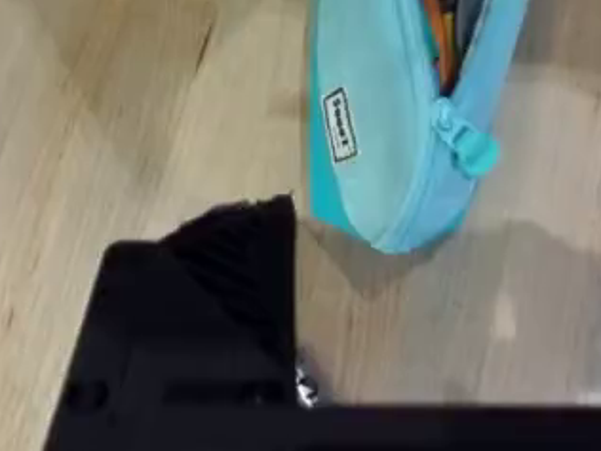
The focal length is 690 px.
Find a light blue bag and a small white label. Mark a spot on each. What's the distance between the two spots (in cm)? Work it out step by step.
Light blue bag: at (402, 147), depth ≈ 28.3 cm
Small white label: at (337, 118), depth ≈ 32.0 cm
Difference in the image plane ≈ 2.8 cm
Depth difference = 32.0 - 28.3 = 3.7 cm
Distance = √(difference in the image plane² + depth difference²) = √(2.8² + 3.7²) = 4.6 cm
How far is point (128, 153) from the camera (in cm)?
37.4
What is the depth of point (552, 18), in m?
0.37
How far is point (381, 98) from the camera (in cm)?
29.2
